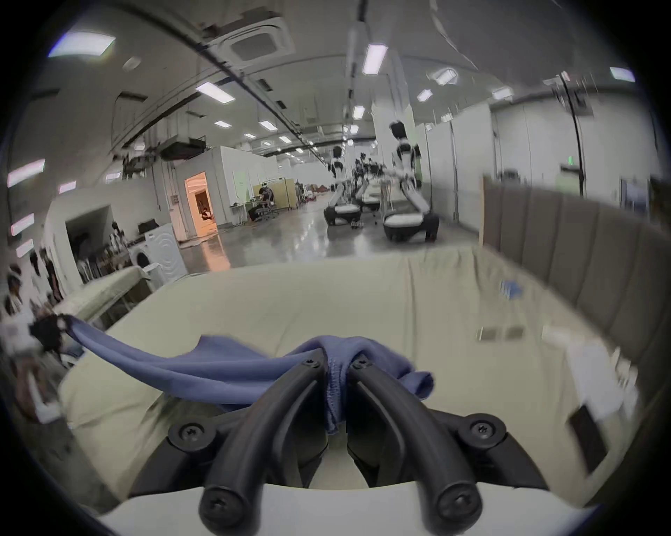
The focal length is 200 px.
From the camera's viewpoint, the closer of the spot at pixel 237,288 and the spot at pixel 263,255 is the spot at pixel 237,288.
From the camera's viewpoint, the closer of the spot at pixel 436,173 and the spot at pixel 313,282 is the spot at pixel 313,282.
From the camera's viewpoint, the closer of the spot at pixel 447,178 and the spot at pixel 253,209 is the spot at pixel 447,178.
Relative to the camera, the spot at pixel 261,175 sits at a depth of 717cm.
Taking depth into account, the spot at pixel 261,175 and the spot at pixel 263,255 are 583cm apart.
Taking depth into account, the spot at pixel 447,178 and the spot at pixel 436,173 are 43cm apart.
